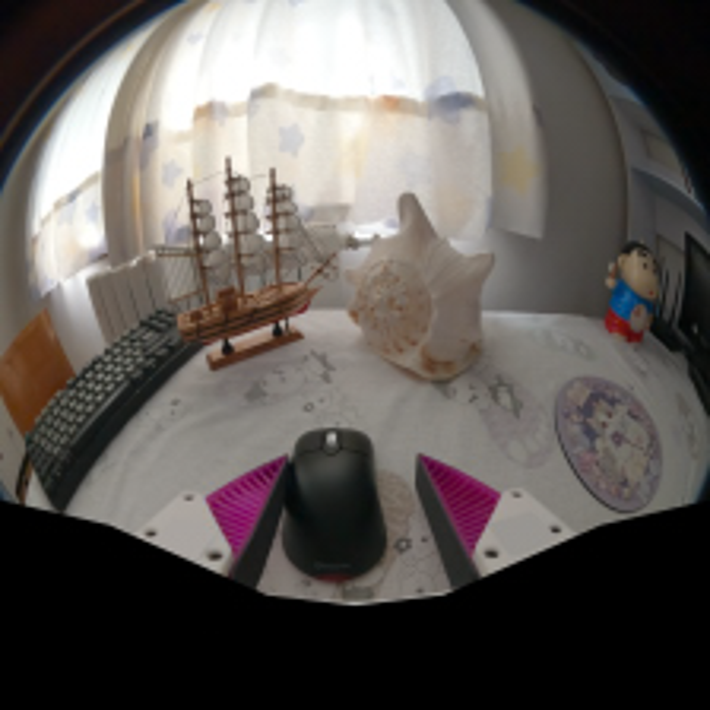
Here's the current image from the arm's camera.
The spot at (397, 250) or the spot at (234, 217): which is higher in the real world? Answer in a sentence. It's the spot at (234, 217).
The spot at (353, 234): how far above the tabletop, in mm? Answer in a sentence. Its height is 89 millimeters.
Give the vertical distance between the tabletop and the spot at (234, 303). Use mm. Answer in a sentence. Its height is 74 millimeters.
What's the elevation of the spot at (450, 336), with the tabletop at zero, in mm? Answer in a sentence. It's 45 millimeters up.
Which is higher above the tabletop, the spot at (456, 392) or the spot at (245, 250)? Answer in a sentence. It's the spot at (245, 250).
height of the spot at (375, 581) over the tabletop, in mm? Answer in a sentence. Its height is 0 millimeters.
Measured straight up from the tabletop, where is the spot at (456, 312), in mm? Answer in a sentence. It's 72 millimeters up.
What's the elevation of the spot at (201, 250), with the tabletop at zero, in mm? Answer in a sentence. Its height is 145 millimeters.
